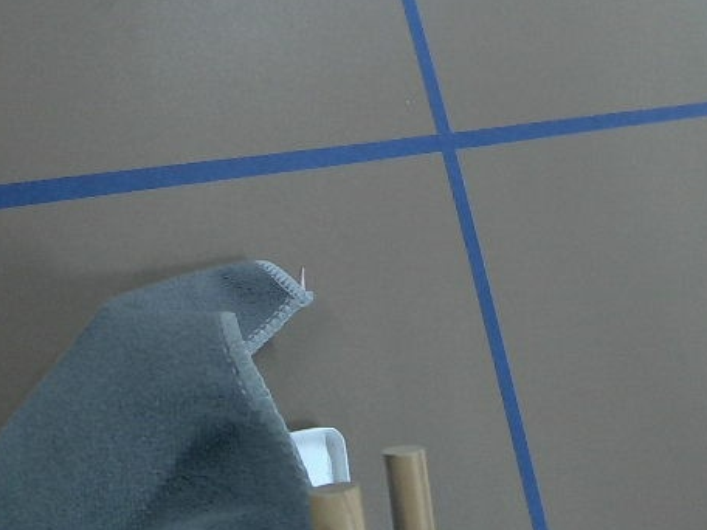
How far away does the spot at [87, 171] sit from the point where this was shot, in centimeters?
Somewhere near 31.1 cm.

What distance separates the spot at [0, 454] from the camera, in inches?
I'd say 10.8 in.

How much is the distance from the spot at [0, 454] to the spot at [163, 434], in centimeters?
They're about 6.2 cm apart.

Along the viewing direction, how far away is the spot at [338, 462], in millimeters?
Depth: 351 mm.

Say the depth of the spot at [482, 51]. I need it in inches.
17.4 in from the camera.

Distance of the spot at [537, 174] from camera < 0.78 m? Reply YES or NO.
YES.

